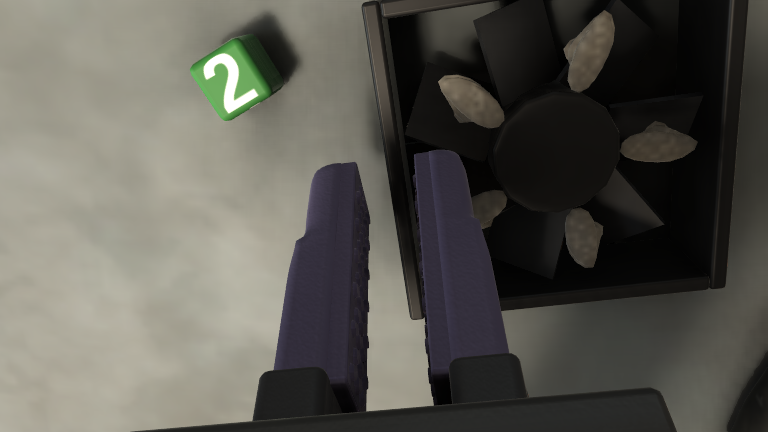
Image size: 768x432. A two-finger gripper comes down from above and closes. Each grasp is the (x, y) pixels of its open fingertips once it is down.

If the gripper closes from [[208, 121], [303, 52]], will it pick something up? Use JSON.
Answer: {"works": true}

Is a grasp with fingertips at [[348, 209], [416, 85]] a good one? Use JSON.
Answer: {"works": false, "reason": "misses"}

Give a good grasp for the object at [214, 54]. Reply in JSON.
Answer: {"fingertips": [[187, 110], [306, 35]]}

